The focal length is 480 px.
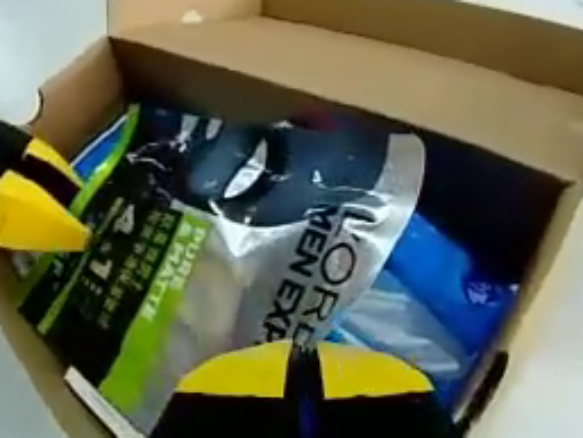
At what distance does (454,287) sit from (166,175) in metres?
0.119

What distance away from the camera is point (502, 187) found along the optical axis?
0.504 ft

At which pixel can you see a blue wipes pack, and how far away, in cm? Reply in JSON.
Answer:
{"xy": [450, 280], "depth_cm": 16.9}

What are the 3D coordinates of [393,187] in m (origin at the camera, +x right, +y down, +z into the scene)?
(0.030, -0.009, 0.138)

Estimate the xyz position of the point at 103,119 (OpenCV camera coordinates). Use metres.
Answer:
(-0.130, -0.065, 0.307)

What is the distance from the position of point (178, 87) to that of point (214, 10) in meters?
0.122

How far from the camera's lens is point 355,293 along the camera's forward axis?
0.429 ft

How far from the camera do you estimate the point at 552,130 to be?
177 mm

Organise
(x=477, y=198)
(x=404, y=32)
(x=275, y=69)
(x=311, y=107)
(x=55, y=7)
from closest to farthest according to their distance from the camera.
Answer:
(x=477, y=198)
(x=311, y=107)
(x=275, y=69)
(x=404, y=32)
(x=55, y=7)

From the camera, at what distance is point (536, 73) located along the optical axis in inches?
10.11

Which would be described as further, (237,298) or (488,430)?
(488,430)

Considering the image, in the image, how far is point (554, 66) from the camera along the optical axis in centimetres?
24.8

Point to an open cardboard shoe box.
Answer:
(370,87)

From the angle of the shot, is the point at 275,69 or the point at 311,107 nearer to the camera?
the point at 311,107

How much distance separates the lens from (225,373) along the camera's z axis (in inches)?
3.94

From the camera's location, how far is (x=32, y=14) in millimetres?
689

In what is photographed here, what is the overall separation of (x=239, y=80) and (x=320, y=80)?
3.9cm

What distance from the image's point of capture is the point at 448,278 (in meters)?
0.169

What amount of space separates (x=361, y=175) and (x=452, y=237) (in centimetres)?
5.9
